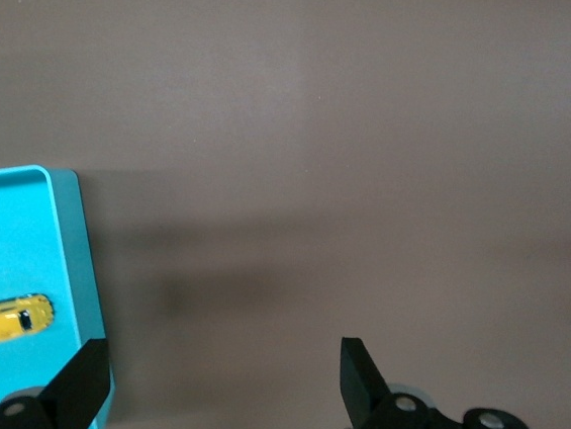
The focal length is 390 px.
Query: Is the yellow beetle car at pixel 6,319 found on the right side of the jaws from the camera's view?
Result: no
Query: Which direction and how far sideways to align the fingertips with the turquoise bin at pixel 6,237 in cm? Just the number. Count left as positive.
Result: +29.6
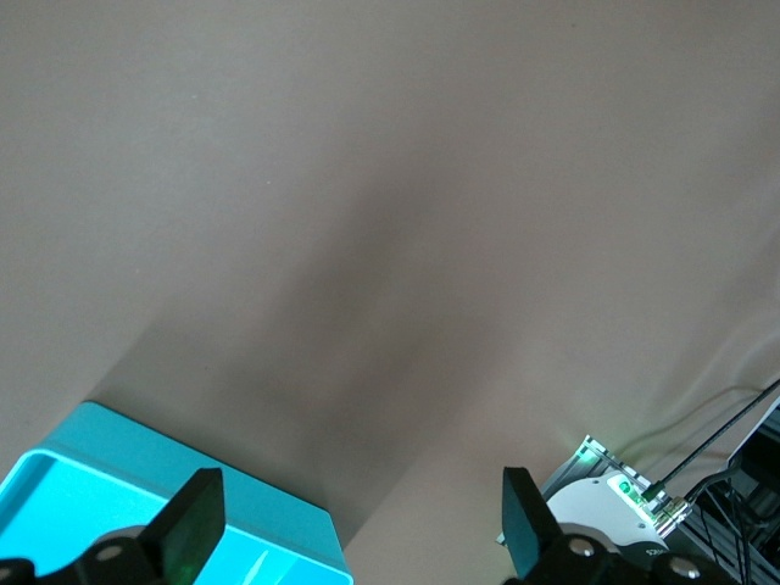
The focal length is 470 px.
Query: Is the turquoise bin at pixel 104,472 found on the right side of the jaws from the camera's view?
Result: no
